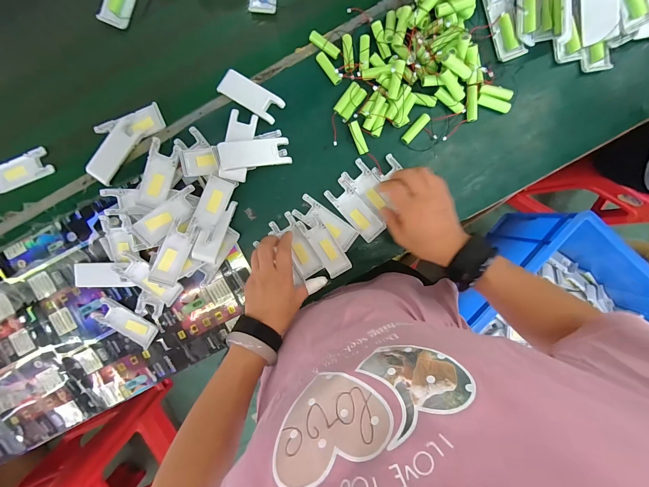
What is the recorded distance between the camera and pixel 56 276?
0.489 meters

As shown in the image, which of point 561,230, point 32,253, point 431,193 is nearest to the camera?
point 431,193

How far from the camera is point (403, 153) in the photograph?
45.2cm

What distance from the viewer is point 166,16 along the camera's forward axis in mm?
449

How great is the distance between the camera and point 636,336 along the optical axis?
0.237m

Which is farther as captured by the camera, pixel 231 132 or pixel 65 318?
pixel 65 318

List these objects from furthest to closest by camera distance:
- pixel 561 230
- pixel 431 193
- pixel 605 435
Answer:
pixel 561 230, pixel 431 193, pixel 605 435

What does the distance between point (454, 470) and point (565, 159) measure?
0.500m

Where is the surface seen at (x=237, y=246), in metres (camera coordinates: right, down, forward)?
(-0.143, 0.005, 0.476)

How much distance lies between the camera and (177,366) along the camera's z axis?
0.502 meters

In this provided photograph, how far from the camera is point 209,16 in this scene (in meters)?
0.447

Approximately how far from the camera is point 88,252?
18.97 inches

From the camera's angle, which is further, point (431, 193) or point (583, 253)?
point (583, 253)

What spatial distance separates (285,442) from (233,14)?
55.4 centimetres

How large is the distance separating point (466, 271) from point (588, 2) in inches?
16.99

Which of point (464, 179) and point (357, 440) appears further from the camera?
point (464, 179)

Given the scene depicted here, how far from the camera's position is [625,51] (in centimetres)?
44.7

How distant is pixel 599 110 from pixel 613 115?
26 mm

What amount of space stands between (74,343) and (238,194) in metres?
0.387

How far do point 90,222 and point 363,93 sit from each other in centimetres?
47.7

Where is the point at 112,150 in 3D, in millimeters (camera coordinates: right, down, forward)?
(-329, -146, 452)

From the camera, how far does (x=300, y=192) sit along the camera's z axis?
1.517ft

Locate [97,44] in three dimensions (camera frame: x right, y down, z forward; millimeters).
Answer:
(-501, -440, 643)
